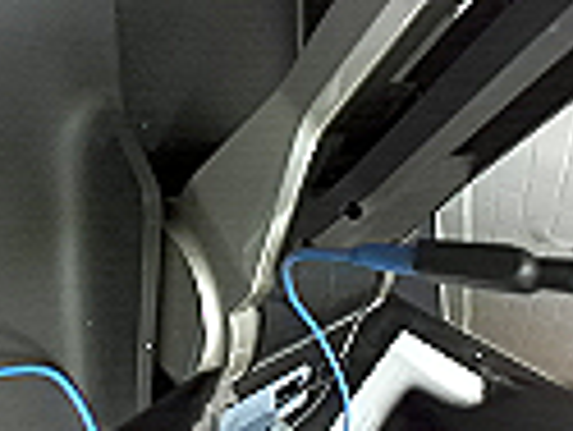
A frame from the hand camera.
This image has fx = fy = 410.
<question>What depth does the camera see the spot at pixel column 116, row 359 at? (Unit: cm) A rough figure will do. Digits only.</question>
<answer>26</answer>
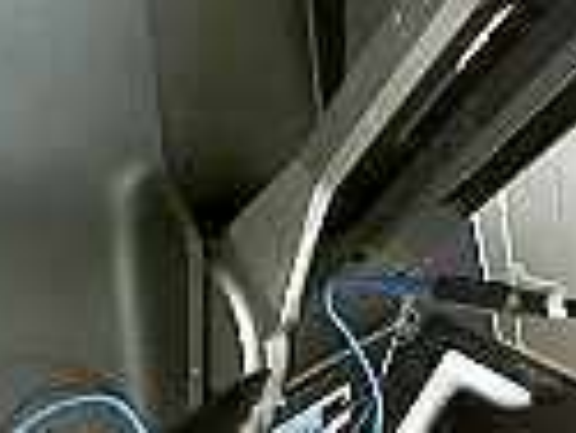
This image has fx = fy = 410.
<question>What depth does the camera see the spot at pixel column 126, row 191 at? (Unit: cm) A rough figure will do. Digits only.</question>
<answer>29</answer>
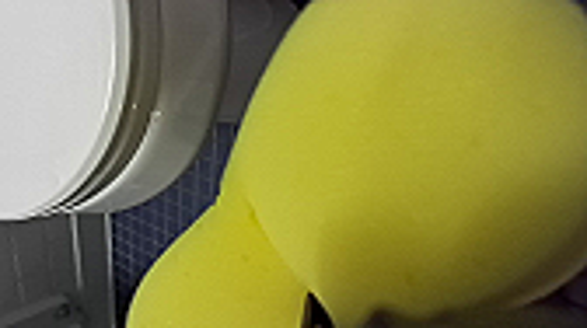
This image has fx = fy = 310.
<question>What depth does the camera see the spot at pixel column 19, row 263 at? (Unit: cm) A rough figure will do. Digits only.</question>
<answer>81</answer>
